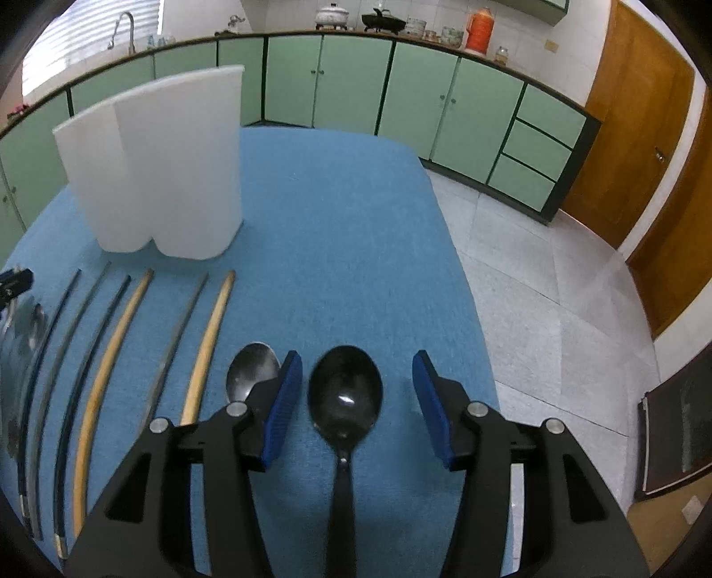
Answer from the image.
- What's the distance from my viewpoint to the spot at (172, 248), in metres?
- about 0.157 metres
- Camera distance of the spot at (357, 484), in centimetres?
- about 9.8 centimetres
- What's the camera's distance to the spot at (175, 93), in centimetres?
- about 7.9 centimetres
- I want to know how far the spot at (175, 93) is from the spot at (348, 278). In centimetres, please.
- about 14.7 centimetres
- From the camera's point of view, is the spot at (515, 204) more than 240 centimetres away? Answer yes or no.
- no
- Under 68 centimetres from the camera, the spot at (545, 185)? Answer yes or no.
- no
